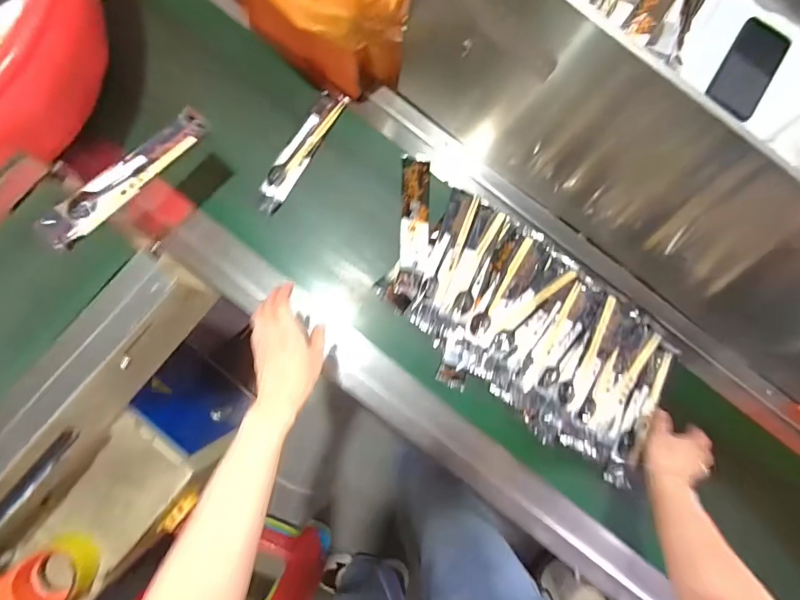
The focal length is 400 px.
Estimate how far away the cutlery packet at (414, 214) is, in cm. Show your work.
Endpoints: (417, 160), (413, 268)
Real size: about 17.8 cm
Size in the image = sqrt((417 - 413)^2 + (268 - 160)^2) = 108 px
Depth = focal length * real size / size in the image = 400 * 17.8 / 108 = 65.9 cm
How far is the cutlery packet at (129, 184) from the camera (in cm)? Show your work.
Endpoints: (47, 239), (205, 119)
Real size: about 26.0 cm
Size in the image = sqrt((205 - 47)^2 + (239 - 119)^2) = 198 px
Depth = focal length * real size / size in the image = 400 * 26.0 / 198 = 52.5 cm
